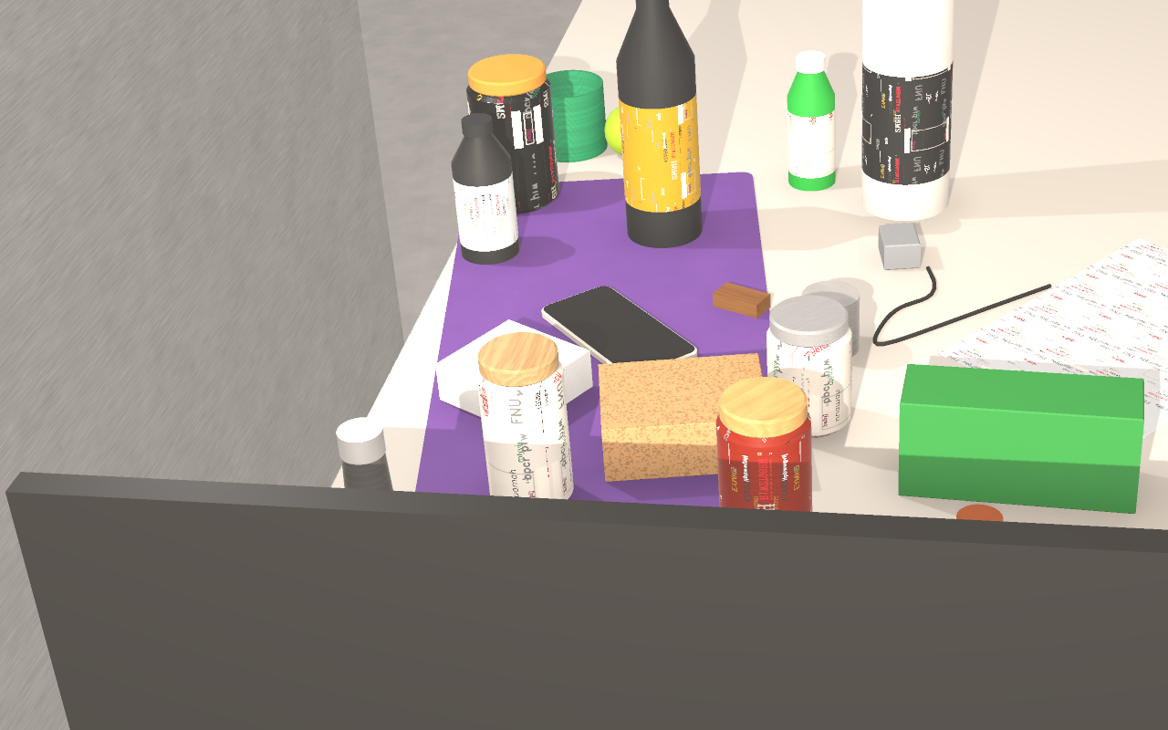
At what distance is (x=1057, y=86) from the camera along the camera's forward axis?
220.0 centimetres

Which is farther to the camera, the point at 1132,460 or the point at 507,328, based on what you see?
the point at 507,328

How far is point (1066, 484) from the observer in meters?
1.492

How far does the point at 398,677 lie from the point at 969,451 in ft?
1.899

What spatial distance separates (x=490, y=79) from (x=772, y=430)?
0.706 metres

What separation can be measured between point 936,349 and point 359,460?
67.2cm

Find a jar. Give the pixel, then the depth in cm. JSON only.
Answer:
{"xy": [519, 122], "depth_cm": 195.4}

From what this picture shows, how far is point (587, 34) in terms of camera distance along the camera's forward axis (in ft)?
8.007

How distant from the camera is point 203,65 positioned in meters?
2.170

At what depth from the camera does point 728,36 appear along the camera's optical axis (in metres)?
2.402

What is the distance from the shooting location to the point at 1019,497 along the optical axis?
1508 millimetres

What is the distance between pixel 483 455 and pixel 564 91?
0.656 m

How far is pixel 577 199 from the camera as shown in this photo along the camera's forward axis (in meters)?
2.031

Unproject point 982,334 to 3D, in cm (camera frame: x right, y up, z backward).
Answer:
(35.9, 2.8, -173.9)

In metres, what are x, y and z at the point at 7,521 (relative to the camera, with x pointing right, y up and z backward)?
(-0.527, -0.143, -1.764)

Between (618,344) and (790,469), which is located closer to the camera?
(790,469)

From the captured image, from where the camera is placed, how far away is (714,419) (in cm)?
155.3
